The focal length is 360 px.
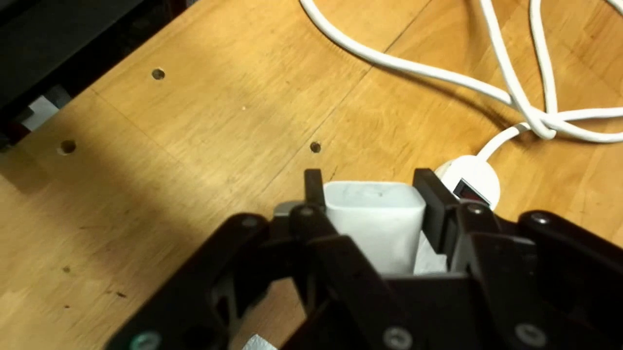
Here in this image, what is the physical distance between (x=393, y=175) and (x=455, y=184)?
5.1 centimetres

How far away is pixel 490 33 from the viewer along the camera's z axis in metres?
0.33

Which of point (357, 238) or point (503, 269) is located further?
point (357, 238)

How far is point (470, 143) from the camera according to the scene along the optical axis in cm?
33.6

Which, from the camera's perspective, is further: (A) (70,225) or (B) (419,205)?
(A) (70,225)

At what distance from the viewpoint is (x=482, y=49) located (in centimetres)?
36.7

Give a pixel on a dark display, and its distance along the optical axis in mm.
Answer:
[471, 192], 283 mm

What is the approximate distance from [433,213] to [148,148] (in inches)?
8.21

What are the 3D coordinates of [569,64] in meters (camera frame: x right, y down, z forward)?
(0.284, -0.125, 0.395)

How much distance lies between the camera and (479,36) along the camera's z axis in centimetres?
37.0

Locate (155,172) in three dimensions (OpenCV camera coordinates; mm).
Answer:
(-114, -3, 259)

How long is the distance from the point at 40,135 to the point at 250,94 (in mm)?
150

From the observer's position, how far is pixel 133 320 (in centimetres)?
7.8

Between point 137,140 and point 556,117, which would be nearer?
point 137,140

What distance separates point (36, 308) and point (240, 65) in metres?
0.22

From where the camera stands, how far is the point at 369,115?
12.45 inches

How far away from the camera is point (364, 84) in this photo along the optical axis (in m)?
0.32

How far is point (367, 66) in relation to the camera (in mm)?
328
